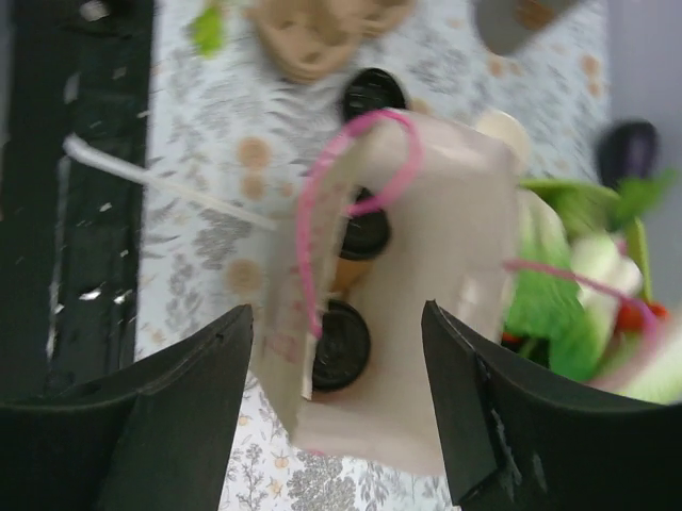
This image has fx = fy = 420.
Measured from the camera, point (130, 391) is 0.074 m away.
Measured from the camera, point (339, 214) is 0.243 m away.
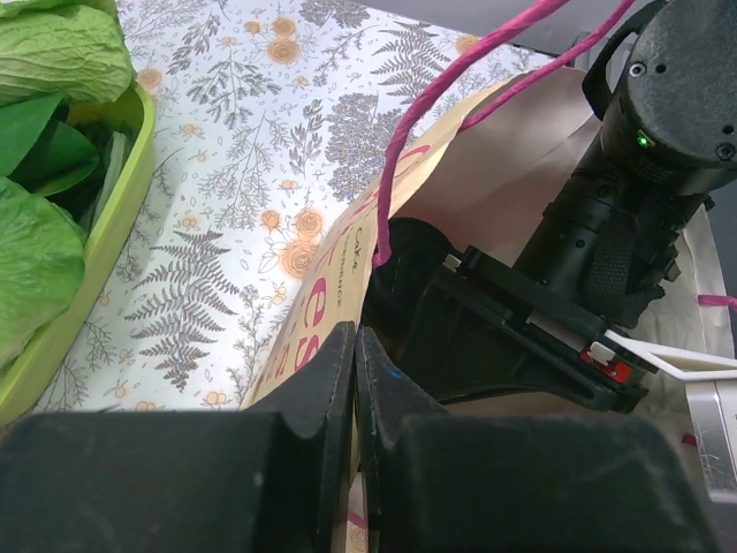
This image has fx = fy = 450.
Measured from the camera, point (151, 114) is 0.404 m away.
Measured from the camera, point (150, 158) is 0.425 m away.
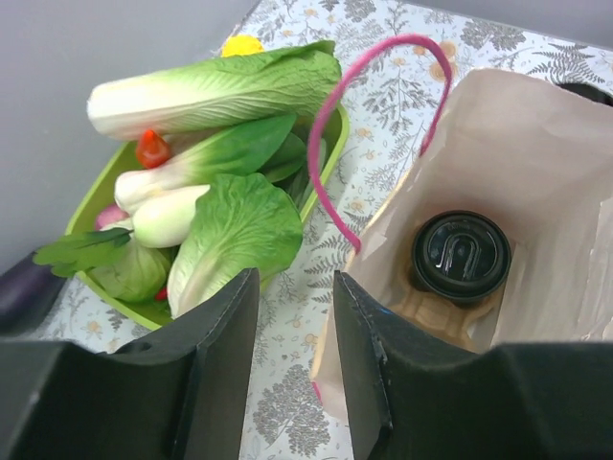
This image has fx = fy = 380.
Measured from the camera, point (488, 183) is 0.316 m away.
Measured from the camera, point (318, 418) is 0.420 m away.
